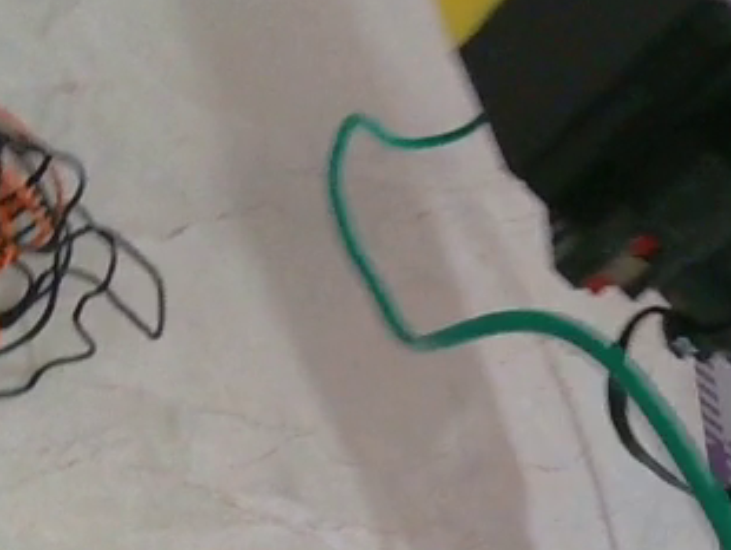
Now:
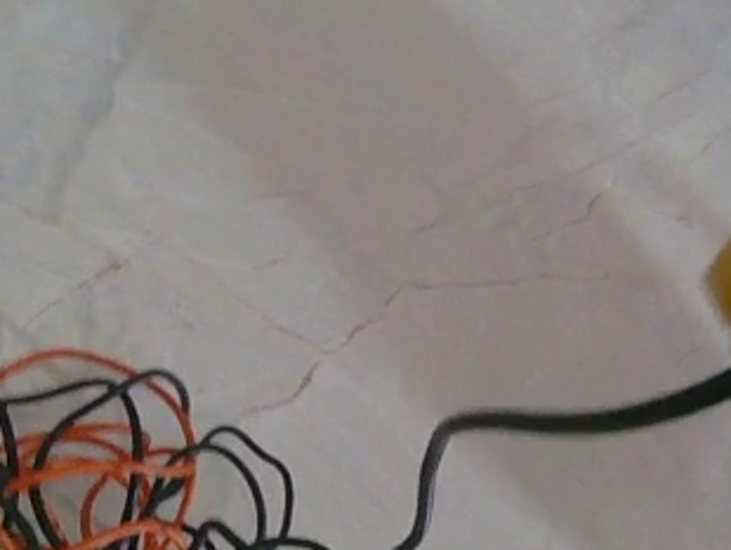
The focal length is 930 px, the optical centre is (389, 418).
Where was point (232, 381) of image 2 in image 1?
[127, 205]
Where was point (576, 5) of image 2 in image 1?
[453, 78]
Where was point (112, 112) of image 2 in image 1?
out of view
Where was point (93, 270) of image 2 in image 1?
[56, 83]
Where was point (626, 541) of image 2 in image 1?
[370, 456]
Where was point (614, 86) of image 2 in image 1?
[463, 145]
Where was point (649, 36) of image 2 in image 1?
hidden
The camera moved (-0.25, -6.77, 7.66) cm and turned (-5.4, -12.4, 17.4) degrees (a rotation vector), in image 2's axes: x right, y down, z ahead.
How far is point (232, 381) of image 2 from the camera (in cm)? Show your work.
In image 1: (127, 205)
Lens distortion: small
With the camera's turn undone = (127, 205) rotated by (5.4, 12.4, -17.4) degrees = (266, 180)
Parallax in y = 180 − 381 = -201 px
Pixels from centre = 180 − 418 = -238 px
Depth = (focal length × move down − pixels from centre × move ahead) / parallax = (930 × (-6.77) − (-238) × 7.66) / (-201) = (-6296.1 − (-1823.08)) / (-201) = -4473.02 / (-201) = 22.3 cm
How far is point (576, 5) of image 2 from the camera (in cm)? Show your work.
In image 1: (453, 78)
Lens distortion: small
With the camera's turn undone = (453, 78) rotated by (5.4, 12.4, -17.4) degrees = (537, -71)
Parallax in y = -71 − 5 = -76 px
Pixels from centre = -71 − 418 = -489 px
Depth = (focal length × move down − pixels from centre × move ahead) / parallax = (930 × (-6.77) − (-489) × 7.66) / (-76) = (-6296.1 − (-3745.74)) / (-76) = -2550.36 / (-76) = 33.6 cm
